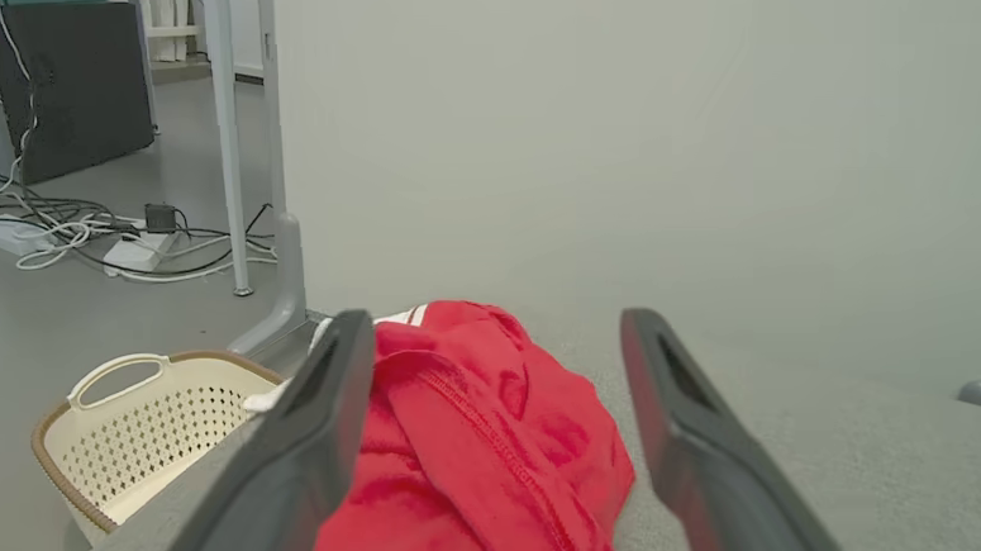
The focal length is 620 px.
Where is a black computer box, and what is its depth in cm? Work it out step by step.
Location: (85, 94)
Opposite edges: (35, 3), (61, 175)
Apparent size = sqrt((61 - 35)^2 + (175 - 3)^2) = 174 px
True size ≈ 44.5 cm
Distance from the camera = focal length * true size / apparent size = 620 * 44.5 / 174 = 158.6 cm
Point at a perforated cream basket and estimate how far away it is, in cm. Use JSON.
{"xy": [119, 442], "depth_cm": 69.9}
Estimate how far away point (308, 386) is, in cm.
8.4
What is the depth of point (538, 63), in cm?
72.9
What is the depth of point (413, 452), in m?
0.254
